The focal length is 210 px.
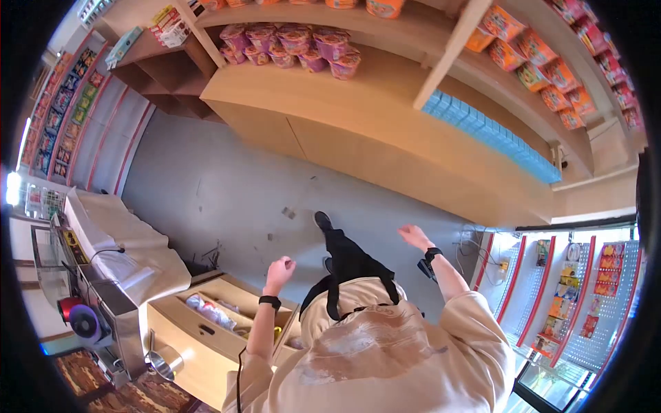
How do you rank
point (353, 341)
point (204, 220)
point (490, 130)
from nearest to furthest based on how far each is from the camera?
1. point (353, 341)
2. point (490, 130)
3. point (204, 220)

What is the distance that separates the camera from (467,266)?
1371 mm

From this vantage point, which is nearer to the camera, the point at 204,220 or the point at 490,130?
the point at 490,130

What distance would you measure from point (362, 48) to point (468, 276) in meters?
1.693

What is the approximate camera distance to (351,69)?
2.310ft

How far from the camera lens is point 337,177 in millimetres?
1344

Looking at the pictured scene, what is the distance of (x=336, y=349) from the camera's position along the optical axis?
0.297m

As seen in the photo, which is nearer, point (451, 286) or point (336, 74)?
point (451, 286)

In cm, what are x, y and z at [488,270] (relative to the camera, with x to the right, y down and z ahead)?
(117.8, 52.3, 119.0)

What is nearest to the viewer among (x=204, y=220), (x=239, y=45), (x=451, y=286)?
(x=451, y=286)

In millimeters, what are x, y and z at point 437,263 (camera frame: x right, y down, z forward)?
(296, 175, 515)

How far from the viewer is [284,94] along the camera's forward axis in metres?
0.852

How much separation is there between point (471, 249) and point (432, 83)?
1.342 metres

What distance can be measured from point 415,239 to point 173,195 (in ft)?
6.384

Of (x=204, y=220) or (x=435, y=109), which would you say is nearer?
(x=435, y=109)

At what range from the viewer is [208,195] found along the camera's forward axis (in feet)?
4.927

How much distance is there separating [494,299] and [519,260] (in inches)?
18.01

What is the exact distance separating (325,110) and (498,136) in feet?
2.485

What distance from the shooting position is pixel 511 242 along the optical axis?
121.5cm

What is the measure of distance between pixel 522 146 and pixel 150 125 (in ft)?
10.220

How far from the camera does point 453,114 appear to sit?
67.4 cm

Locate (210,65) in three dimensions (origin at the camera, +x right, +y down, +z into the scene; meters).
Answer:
(-0.593, -0.674, 0.774)

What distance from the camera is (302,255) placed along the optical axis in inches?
58.70
